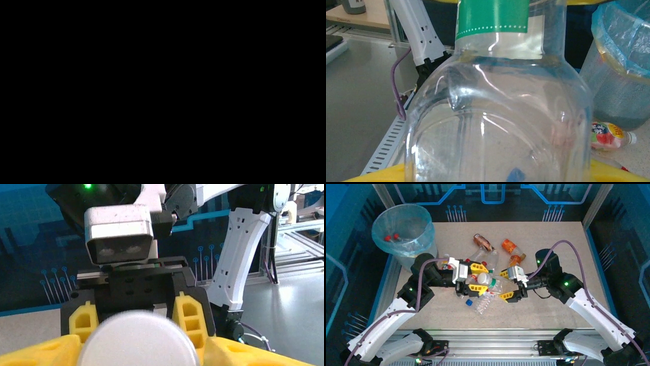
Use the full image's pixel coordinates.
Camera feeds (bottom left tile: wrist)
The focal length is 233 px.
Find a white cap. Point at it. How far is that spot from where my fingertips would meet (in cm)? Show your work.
Where the fingertips would meet: pixel (141, 349), depth ≈ 9.3 cm
White cap: pixel (137, 360), depth ≈ 7.0 cm
Ahead = object depth - fingertip depth = 7.0 - 9.3 = -2.3 cm
Right of the fingertips ≈ -0.2 cm
Down from the fingertips ≈ -0.5 cm
Straight-line distance = √(ahead² + right² + down²) = √((-2.3)² + (-0.2)² + (-0.5)²) = 2.4 cm
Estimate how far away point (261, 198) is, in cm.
39.0
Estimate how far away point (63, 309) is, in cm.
17.0
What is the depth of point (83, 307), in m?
0.172
